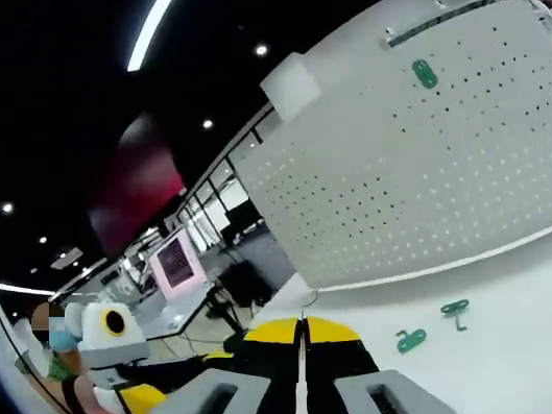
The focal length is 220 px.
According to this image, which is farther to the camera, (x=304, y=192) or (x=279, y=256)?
(x=279, y=256)

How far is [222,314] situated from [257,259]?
169.0 cm

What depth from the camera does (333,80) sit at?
2452 mm

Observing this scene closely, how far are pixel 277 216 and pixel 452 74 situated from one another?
1.463 ft

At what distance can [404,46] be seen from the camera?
213 millimetres

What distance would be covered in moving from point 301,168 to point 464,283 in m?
0.360

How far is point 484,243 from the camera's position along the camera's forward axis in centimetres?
23.8

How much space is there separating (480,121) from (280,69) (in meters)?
2.964

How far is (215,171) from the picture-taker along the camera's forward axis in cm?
525.9

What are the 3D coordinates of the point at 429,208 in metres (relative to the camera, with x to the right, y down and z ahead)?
(0.242, 0.000, 0.289)

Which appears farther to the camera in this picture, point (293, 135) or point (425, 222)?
point (293, 135)

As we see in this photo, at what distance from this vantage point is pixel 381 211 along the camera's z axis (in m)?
0.346

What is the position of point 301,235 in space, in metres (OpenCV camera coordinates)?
(0.055, 0.063, 0.485)

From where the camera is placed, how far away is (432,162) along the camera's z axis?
0.262 meters

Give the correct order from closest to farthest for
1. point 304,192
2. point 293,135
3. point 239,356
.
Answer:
point 239,356
point 293,135
point 304,192

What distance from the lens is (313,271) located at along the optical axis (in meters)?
0.510

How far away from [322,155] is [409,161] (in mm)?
150

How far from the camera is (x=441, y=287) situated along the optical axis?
270mm

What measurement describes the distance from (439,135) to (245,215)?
290.2 cm

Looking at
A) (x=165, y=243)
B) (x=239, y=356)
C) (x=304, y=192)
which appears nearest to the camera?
(x=239, y=356)

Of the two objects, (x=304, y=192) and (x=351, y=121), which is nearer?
(x=351, y=121)

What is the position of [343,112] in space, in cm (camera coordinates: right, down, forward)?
(10.4, -15.3, 31.8)

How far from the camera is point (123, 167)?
0.670 metres
